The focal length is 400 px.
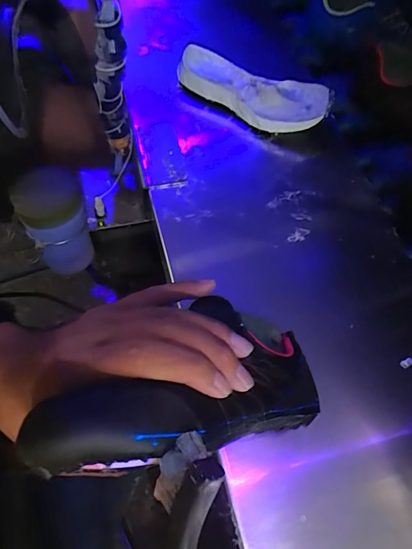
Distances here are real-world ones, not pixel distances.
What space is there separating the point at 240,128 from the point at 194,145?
0.06 meters

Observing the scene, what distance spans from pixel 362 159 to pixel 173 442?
44.3 cm

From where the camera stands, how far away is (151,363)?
19.7 cm

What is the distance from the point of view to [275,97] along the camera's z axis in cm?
45.8

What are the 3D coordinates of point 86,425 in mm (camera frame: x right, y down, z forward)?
(-52, 66, 174)

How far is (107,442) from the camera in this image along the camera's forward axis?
0.17 m

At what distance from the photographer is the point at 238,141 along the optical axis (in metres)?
0.45

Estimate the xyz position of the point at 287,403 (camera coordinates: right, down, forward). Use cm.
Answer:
(5.3, 8.3, 25.8)

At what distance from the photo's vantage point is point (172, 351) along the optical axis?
20.3cm

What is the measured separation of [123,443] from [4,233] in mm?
1096

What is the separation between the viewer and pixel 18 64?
57.6 cm

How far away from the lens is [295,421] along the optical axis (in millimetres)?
264

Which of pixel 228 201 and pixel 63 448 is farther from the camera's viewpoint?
pixel 228 201

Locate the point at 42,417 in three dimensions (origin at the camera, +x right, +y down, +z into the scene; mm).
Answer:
(-72, 63, 177)

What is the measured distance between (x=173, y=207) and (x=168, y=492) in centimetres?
28.0

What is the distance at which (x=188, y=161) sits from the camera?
42.8 cm

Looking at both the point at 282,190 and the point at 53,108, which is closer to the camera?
the point at 282,190

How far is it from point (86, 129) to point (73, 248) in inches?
7.62

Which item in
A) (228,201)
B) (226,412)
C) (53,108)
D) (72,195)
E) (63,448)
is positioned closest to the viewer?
(63,448)

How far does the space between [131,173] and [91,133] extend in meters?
0.13

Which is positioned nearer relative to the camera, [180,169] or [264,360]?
[264,360]

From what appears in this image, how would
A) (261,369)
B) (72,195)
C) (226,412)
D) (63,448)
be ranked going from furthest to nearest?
(72,195), (261,369), (226,412), (63,448)

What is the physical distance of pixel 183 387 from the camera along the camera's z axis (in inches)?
7.88
